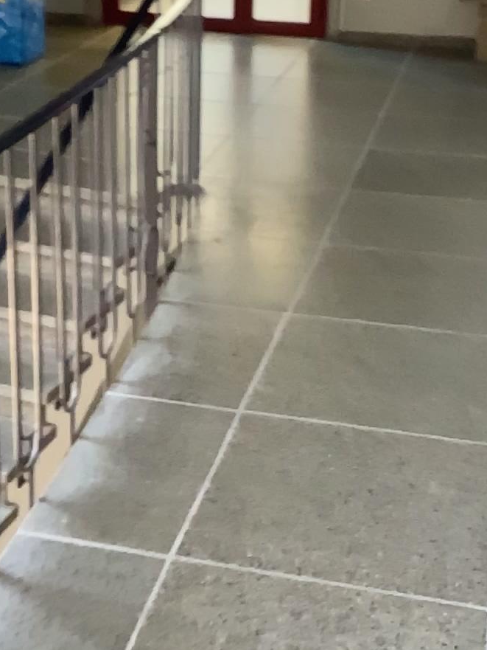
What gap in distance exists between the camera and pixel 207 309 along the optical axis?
12.8ft

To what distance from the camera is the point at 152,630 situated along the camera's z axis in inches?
96.3

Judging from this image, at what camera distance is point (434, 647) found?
2.42 metres

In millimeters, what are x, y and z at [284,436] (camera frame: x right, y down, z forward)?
(108, 289, 3161)

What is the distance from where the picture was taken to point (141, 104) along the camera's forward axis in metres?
3.96

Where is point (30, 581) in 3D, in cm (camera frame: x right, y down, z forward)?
(-45, 54, 258)

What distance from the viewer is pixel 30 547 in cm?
269

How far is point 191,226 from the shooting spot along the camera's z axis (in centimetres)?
465

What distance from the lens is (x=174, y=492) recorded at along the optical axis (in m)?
2.91

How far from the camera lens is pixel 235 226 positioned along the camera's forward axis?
4647 mm

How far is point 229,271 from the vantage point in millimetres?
4214

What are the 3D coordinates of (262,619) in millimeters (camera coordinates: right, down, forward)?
(38, 590, 2487)
